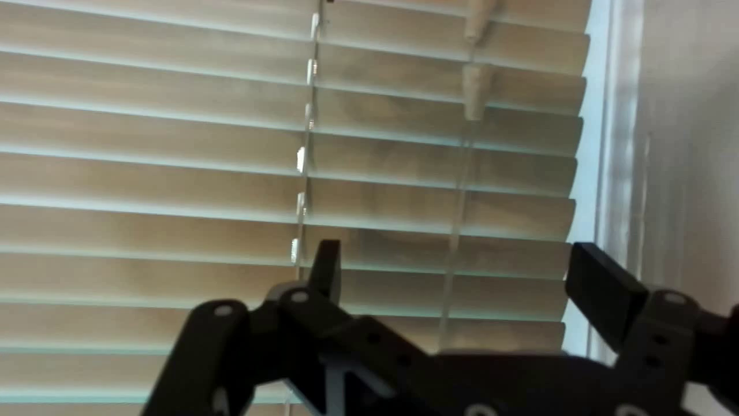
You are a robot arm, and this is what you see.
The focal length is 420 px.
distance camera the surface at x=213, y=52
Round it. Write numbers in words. Seventeen centimetres
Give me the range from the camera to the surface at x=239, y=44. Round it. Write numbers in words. Seventeen centimetres
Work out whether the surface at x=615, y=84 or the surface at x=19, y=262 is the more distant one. The surface at x=615, y=84
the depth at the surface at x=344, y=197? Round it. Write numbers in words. Eighteen centimetres
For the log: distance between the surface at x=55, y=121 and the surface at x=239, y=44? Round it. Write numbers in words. Eight centimetres
